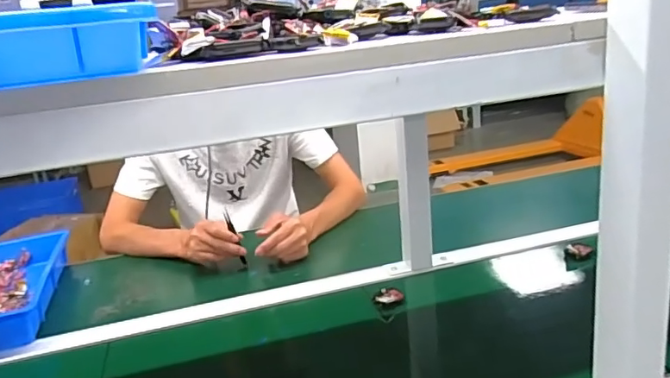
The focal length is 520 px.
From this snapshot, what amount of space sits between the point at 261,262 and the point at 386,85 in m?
0.652

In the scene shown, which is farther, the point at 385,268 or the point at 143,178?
the point at 143,178

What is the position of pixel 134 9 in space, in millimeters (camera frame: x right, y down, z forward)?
(-129, -115, 318)

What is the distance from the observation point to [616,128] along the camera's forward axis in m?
0.435

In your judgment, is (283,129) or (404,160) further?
(404,160)

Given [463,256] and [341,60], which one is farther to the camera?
[463,256]

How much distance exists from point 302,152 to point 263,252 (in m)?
0.318

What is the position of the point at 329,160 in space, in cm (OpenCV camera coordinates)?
(-1.6, -6.8, 118.0)

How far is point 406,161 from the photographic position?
0.838 m

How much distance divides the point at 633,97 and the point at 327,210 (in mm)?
710

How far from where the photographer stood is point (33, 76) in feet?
1.001

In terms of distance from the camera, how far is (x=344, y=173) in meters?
1.171

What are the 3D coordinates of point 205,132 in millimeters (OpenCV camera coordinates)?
(-91, -40, 354)

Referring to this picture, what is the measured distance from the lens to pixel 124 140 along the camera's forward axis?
13.54 inches

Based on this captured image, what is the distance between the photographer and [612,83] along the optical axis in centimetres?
42.8

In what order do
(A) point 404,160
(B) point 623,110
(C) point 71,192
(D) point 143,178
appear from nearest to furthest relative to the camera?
(B) point 623,110 < (A) point 404,160 < (D) point 143,178 < (C) point 71,192

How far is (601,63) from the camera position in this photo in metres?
0.433

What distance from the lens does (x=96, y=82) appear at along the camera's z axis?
32.4 cm

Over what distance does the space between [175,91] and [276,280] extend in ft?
2.156

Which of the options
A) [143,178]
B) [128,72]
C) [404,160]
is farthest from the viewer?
[143,178]

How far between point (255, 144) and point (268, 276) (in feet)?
1.062

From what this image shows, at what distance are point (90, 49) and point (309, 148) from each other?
85.1cm

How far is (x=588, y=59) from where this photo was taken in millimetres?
434
